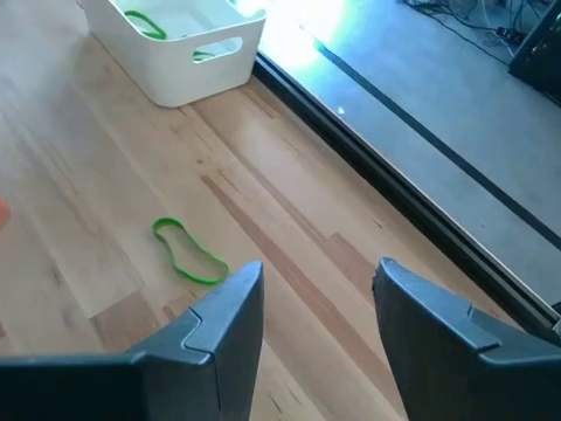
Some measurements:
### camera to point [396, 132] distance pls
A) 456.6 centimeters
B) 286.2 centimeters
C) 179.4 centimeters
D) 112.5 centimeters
C

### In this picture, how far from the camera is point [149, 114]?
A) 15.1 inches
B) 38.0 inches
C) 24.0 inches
A

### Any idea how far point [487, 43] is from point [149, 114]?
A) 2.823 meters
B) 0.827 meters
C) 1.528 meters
A

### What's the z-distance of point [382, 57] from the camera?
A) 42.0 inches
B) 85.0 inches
B

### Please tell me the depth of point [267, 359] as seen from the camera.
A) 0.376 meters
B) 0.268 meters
B

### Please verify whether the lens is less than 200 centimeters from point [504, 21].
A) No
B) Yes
A

